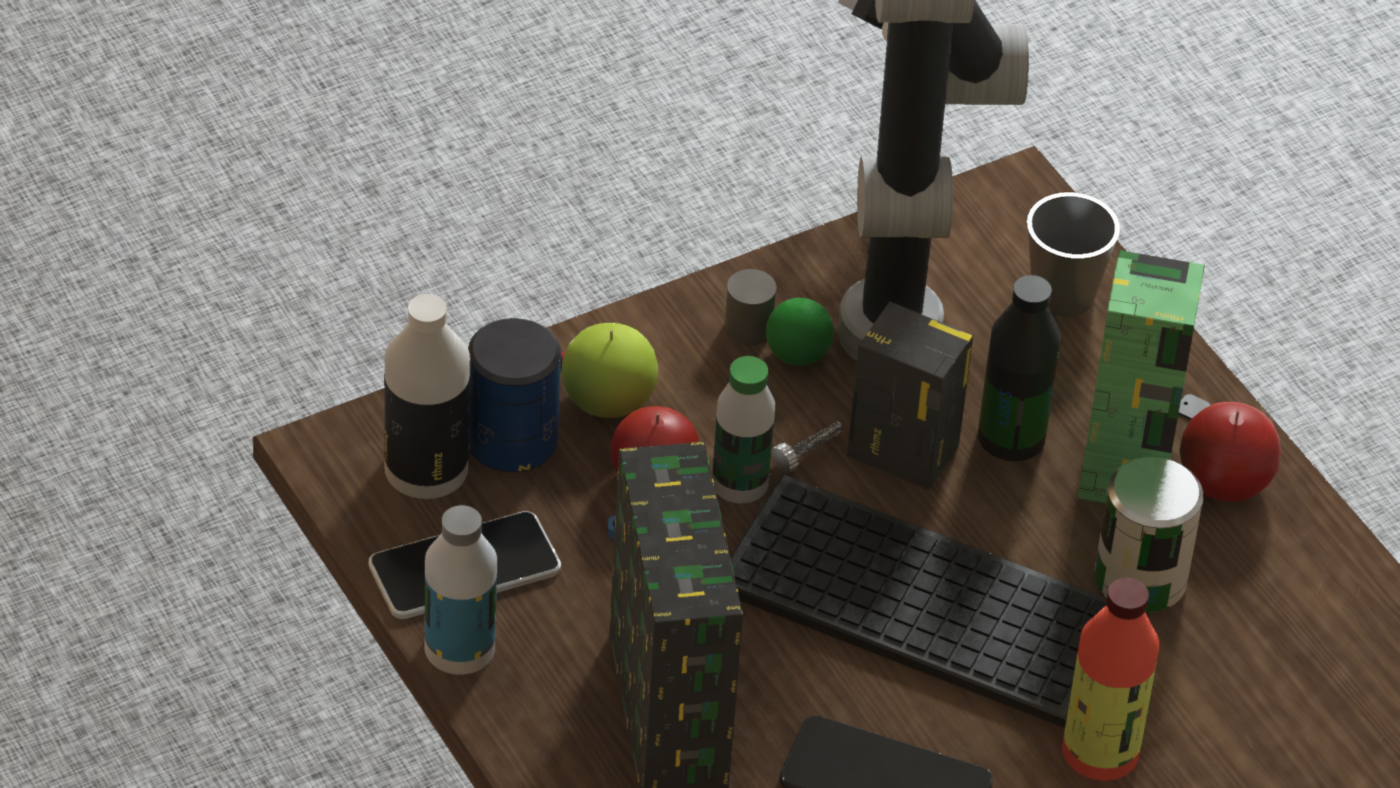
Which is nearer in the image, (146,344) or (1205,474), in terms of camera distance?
(1205,474)

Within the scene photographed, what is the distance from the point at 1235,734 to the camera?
11.736 ft

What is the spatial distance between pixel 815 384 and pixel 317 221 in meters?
1.086

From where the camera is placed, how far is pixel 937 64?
11.884 ft

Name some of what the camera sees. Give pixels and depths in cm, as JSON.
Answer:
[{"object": "can", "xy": [513, 394], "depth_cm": 365.7}]

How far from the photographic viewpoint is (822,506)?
369.7 centimetres

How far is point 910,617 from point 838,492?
0.155 meters

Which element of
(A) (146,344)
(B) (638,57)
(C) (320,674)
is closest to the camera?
(C) (320,674)

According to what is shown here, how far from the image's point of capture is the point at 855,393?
370.2 centimetres

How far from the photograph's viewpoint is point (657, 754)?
3455 mm

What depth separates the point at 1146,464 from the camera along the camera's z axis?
11.870 feet

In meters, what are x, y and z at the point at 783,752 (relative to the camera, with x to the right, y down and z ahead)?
(0.064, 0.275, 3.544)

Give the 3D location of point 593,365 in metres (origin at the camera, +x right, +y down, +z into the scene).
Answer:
(-0.086, -0.023, 3.726)

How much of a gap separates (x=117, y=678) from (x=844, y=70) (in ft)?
3.681

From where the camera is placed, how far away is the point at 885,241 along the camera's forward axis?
3743 millimetres

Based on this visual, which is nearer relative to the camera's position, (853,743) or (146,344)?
(853,743)

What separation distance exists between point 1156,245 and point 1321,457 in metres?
0.326

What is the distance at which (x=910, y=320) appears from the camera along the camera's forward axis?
3.684 metres
